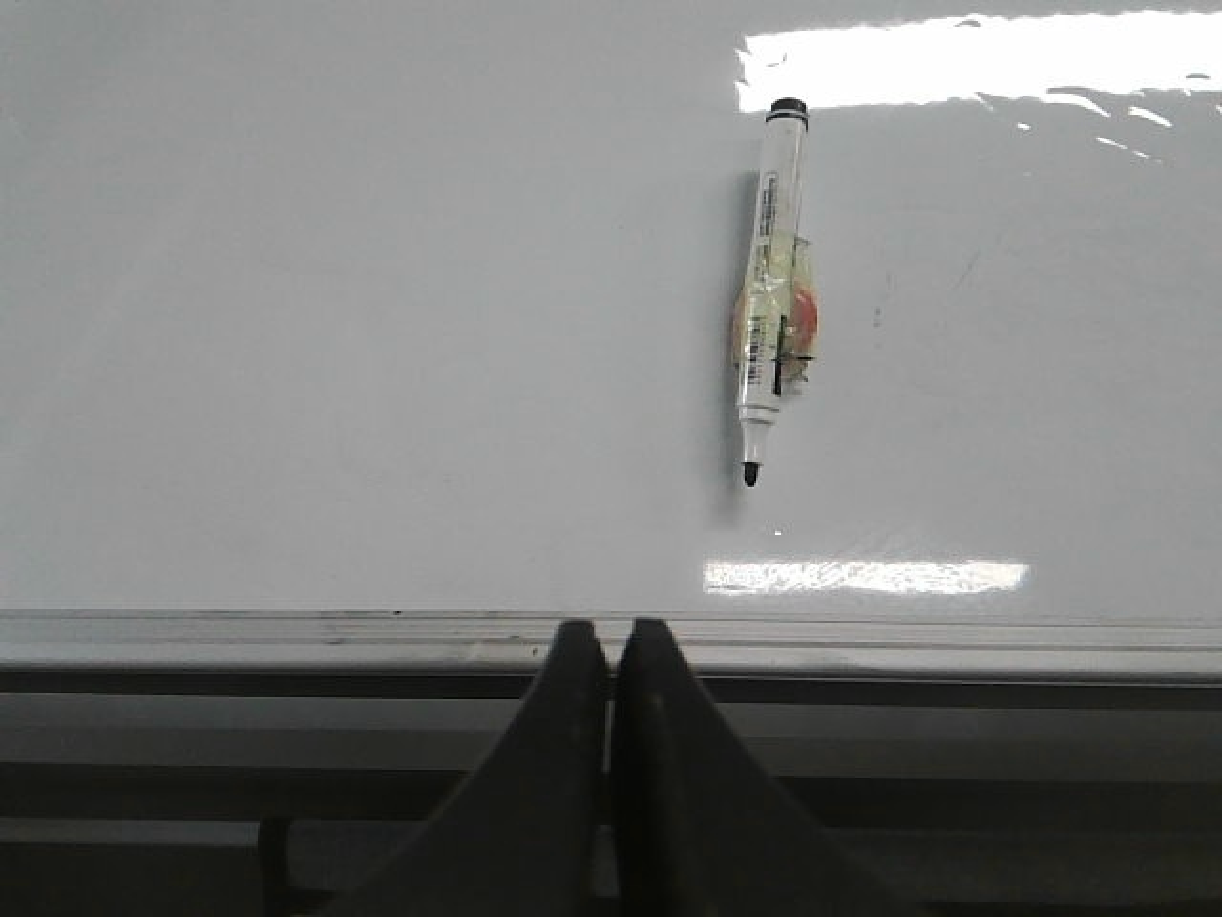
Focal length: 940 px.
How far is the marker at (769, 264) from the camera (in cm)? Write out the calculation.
Real span ≈ 14.2 cm
Opposite edges: (748, 484), (786, 100)
Span in pixels = √((786 − 748)² + (484 − 100)²) = 386 px
Depth = focal length × real span / span in pixels = 940 × 14.2 / 386 = 34.6 cm
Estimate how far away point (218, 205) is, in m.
0.360
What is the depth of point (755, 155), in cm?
36.0
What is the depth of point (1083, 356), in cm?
33.7
